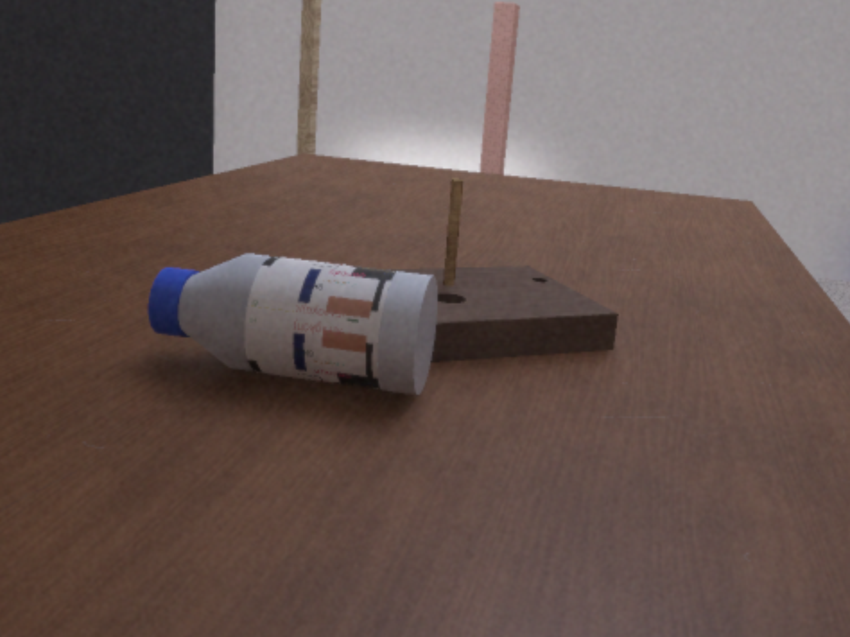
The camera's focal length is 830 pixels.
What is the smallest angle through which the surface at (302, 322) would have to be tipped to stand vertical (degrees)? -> 16
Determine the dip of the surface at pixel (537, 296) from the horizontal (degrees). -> 0
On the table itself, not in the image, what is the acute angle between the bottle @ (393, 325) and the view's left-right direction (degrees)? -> 11
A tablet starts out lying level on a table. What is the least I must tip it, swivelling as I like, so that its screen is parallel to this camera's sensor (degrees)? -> 72
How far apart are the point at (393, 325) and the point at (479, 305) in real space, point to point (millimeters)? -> 99
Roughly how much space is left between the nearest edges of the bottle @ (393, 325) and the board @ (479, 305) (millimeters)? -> 10
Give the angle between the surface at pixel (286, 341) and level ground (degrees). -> 85
